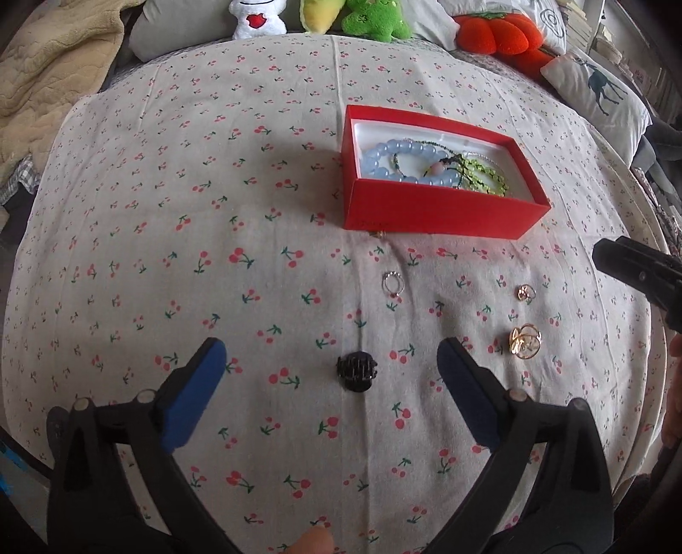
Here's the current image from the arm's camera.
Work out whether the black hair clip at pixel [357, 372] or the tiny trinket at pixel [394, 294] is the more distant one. tiny trinket
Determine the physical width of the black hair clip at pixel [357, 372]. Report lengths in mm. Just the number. 24
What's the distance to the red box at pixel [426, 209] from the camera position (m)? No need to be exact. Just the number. 0.18
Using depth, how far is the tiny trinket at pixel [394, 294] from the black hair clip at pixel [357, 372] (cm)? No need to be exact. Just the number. 6
